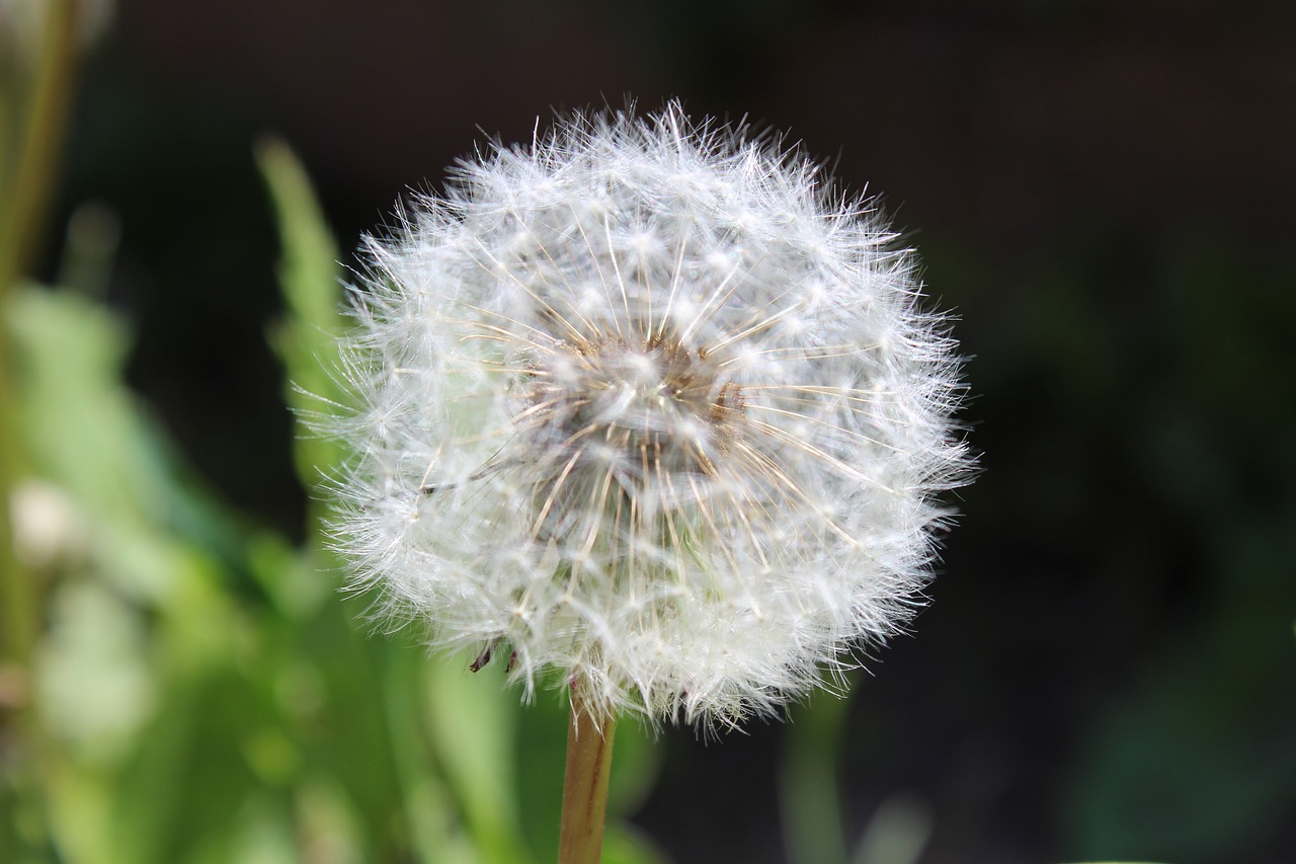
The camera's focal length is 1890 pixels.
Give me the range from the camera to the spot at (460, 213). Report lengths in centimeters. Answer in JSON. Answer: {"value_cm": 13.5}
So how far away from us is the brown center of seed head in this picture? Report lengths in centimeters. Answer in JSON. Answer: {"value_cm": 12.5}
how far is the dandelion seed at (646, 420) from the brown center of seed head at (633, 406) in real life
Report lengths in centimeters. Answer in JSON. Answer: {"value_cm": 0.2}
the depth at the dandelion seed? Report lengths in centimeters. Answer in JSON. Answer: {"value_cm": 12.4}
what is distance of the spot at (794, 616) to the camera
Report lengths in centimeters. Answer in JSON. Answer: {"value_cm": 12.5}
